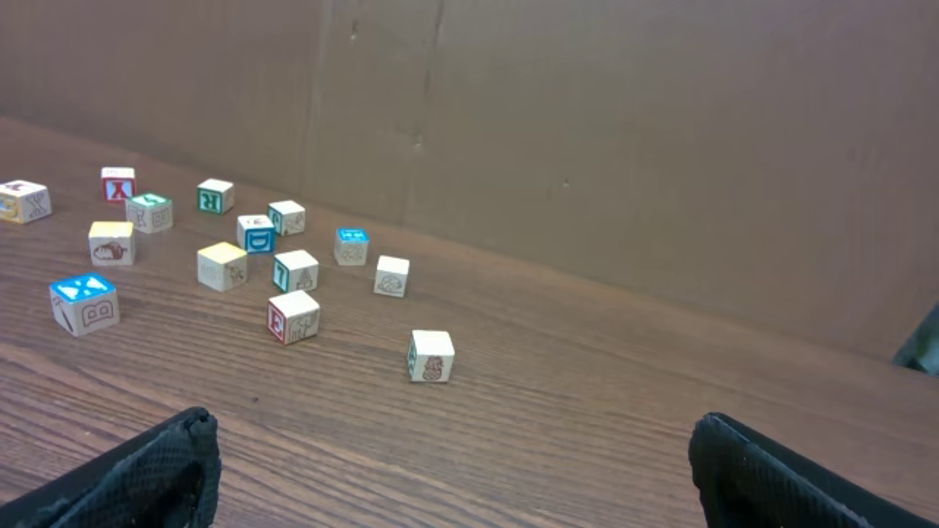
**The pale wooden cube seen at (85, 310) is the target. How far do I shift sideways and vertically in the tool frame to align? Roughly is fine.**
Left by 271 mm, down by 99 mm

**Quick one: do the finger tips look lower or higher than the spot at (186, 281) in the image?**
Lower

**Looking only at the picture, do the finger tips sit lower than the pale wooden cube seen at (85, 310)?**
Yes

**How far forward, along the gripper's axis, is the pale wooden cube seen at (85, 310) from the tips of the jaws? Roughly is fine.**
About 217 mm

